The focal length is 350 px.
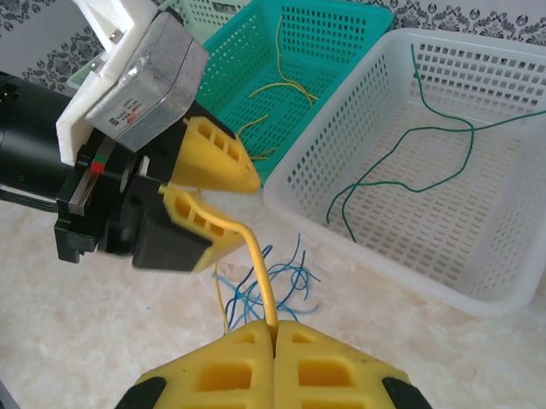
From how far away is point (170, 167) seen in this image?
0.20 metres

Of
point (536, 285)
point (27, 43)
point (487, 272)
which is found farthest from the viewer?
point (27, 43)

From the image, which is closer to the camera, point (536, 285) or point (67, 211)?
point (67, 211)

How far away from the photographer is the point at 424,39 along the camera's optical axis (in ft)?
1.55

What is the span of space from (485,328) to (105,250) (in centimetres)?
37.0

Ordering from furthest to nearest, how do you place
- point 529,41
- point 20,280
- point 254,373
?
point 20,280 → point 529,41 → point 254,373

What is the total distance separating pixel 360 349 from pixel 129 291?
30.8 cm

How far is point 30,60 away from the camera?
25.95 inches

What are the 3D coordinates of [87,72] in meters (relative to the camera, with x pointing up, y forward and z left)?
(0.256, 0.665, 0.360)

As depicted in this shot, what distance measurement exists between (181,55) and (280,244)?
1.134 ft

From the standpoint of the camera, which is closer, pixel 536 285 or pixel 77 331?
pixel 536 285

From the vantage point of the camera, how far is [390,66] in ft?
1.64

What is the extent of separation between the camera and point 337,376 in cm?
7.1

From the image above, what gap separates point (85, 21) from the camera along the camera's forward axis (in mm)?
709

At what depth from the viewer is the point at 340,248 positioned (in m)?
0.32

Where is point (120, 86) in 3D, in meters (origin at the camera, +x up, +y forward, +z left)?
(0.043, 0.127, 0.056)

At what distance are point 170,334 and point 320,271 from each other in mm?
200

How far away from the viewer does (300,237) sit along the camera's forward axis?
0.46 meters

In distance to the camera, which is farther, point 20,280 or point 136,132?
point 20,280

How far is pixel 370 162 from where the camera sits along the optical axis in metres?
0.49

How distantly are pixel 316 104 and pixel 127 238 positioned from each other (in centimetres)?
32.2

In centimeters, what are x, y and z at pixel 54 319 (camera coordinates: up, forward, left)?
(-15.7, 46.5, 29.9)

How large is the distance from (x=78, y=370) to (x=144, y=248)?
0.35m
